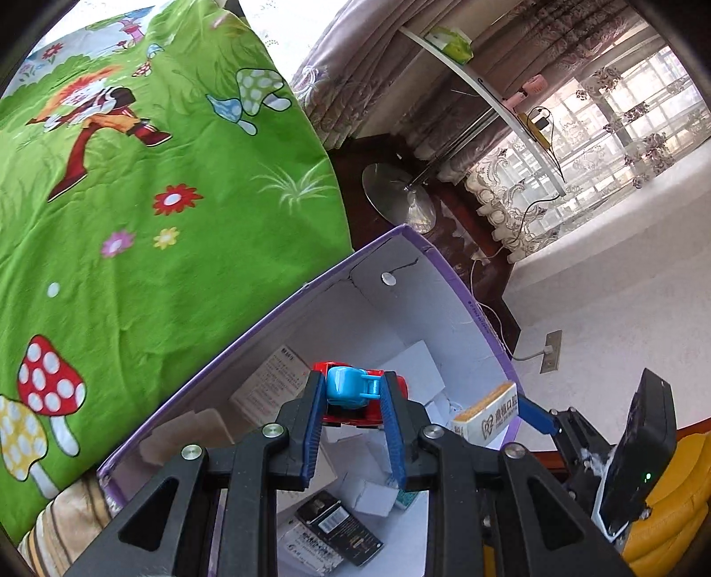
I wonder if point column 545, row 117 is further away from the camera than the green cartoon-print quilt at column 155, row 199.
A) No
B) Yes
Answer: B
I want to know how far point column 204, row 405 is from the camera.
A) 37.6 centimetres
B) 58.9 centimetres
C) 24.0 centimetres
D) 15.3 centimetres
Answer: D
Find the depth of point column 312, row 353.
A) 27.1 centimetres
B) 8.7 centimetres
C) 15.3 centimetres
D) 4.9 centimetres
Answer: A
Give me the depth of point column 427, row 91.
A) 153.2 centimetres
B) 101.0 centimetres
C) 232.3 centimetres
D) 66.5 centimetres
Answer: B
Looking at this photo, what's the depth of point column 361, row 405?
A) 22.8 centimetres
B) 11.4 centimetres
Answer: B
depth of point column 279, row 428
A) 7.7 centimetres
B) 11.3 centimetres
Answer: A
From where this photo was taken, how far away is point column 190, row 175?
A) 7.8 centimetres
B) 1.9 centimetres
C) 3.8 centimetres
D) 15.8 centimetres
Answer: D
